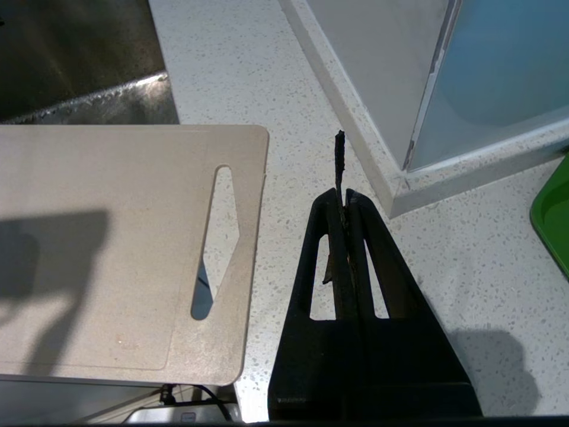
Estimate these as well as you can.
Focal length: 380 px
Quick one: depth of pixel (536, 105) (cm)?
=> It's 31.1 centimeters away.
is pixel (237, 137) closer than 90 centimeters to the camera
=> yes
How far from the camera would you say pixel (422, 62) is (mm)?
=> 245 millimeters or so.
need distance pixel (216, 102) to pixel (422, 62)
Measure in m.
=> Estimated: 0.290 meters.
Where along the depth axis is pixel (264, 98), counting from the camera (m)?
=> The depth is 0.469 meters.
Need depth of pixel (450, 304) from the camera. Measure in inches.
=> Roughly 13.8 inches.
